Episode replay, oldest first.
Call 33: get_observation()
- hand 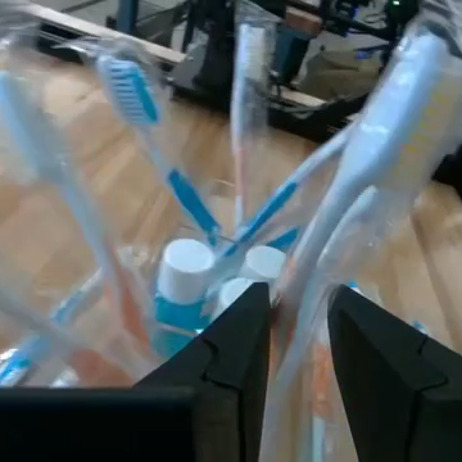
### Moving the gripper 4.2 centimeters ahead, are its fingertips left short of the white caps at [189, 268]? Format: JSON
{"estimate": true}

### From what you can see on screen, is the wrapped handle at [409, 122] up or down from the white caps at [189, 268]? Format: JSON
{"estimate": "up"}

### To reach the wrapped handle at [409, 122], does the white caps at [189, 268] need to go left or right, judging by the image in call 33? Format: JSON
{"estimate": "right"}

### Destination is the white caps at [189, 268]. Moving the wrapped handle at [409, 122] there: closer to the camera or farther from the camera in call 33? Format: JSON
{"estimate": "farther"}

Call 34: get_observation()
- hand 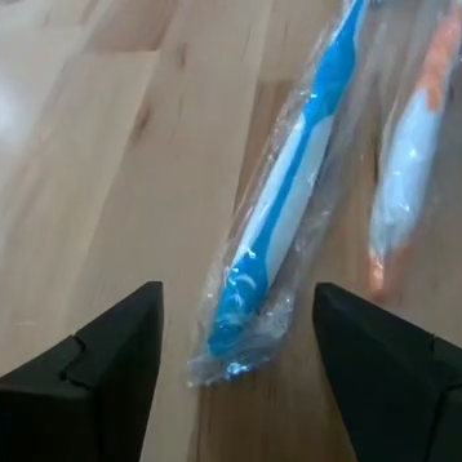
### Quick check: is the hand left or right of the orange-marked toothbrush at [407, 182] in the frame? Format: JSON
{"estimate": "left"}

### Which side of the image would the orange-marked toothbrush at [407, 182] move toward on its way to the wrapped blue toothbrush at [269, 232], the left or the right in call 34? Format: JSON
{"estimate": "left"}

